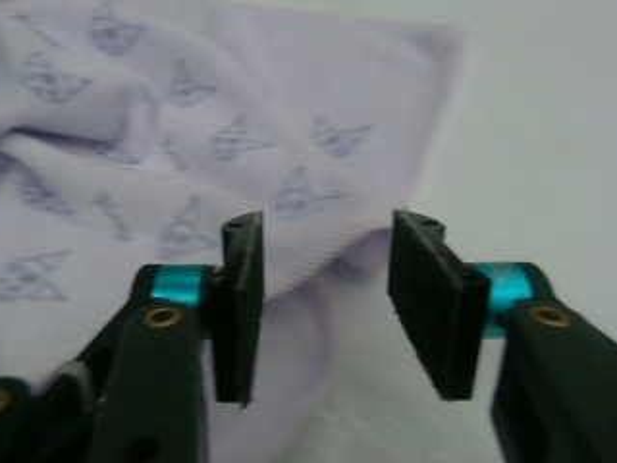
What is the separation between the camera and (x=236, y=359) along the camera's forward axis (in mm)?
75

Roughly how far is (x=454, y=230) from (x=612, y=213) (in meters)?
0.06

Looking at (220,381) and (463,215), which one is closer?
(220,381)

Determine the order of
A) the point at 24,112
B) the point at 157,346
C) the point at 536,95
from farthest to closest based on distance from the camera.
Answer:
the point at 536,95 > the point at 24,112 > the point at 157,346

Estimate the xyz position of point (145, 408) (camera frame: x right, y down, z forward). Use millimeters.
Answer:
(-20, 21, 49)

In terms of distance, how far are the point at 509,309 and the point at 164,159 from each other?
6.11 inches

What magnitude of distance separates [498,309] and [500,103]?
0.544ft

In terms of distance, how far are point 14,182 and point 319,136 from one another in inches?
5.42

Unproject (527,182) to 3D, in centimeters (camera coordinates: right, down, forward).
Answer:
(9.3, -2.1, 18.4)

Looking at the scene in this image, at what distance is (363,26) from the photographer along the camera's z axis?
0.841 ft

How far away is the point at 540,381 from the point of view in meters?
0.06

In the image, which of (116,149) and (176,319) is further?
(116,149)

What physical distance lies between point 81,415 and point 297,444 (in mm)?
95

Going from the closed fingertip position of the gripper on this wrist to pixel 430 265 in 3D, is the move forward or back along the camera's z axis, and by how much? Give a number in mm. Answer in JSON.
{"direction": "back", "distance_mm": 30}

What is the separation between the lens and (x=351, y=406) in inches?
5.63

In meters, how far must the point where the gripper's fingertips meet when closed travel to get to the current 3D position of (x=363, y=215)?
0.07

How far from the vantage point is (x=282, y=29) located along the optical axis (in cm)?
25.2

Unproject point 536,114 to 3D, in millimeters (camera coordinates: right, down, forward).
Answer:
(107, -55, 203)

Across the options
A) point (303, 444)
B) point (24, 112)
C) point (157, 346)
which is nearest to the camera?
point (157, 346)

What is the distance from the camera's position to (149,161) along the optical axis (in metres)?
0.18

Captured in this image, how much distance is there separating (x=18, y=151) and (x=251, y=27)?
5.72 inches

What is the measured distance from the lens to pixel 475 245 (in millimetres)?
170

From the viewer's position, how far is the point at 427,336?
3.31 inches

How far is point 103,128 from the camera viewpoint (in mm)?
183

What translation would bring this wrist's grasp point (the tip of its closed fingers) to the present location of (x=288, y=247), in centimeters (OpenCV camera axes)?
(-1.0, 0.0, 4.9)

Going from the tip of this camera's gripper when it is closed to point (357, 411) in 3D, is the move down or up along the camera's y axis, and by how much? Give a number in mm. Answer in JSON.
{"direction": "down", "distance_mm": 54}

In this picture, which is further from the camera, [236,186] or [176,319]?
[236,186]
